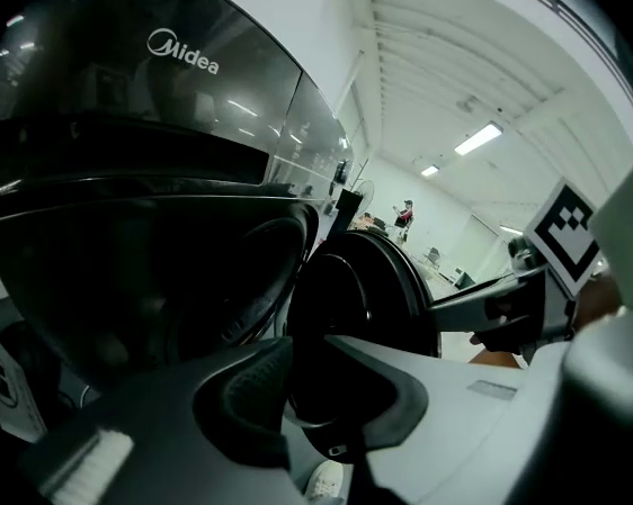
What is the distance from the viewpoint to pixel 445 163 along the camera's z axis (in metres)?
3.282

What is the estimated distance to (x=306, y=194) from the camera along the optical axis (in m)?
0.254

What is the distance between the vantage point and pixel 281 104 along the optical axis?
0.118 metres

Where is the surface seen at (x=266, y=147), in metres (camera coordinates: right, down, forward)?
(-0.044, -0.094, 0.134)

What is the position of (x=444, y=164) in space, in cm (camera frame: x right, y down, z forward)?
(313.7, -214.0, 336.1)

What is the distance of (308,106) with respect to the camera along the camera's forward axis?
14.7cm

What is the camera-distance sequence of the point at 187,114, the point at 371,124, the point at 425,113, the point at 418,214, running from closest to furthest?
the point at 187,114 → the point at 425,113 → the point at 371,124 → the point at 418,214

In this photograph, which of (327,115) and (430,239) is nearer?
(327,115)

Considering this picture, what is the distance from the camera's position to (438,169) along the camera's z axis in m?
3.280

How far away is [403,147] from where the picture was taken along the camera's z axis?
379.5 centimetres

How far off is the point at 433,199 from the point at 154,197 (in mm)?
6207

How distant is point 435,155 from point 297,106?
4705 millimetres

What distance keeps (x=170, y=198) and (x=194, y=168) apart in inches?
0.99

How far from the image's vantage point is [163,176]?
0.074 meters

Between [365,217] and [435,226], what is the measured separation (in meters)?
2.338

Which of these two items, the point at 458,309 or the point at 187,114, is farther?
the point at 458,309

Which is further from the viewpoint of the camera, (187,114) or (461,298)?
(461,298)

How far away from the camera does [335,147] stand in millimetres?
261

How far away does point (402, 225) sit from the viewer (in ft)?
15.328

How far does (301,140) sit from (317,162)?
61mm

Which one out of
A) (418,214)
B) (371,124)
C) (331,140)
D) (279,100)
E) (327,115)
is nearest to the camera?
(279,100)

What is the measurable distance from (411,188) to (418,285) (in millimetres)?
5830

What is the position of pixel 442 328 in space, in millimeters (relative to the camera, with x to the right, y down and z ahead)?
(127, 77, 142)
